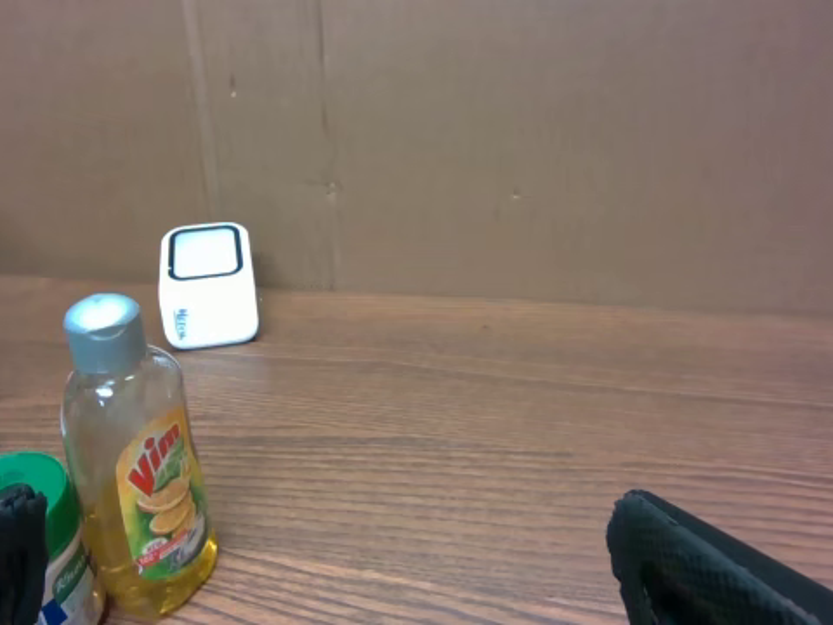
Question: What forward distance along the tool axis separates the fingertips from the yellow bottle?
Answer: 12.5cm

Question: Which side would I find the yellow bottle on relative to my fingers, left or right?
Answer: left

